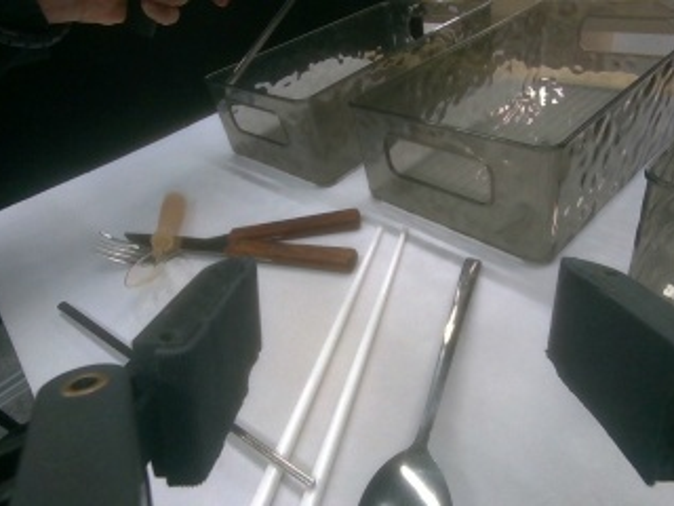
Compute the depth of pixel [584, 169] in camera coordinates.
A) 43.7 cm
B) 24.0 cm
B
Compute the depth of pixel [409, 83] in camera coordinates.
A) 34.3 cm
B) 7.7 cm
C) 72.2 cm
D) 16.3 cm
A
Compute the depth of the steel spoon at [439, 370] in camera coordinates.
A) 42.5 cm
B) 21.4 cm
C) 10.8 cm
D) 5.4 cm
B
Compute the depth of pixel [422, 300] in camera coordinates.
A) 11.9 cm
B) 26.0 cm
B
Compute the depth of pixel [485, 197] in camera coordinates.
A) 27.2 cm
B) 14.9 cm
A
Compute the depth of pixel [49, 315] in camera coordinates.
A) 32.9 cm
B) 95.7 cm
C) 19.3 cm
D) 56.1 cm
A
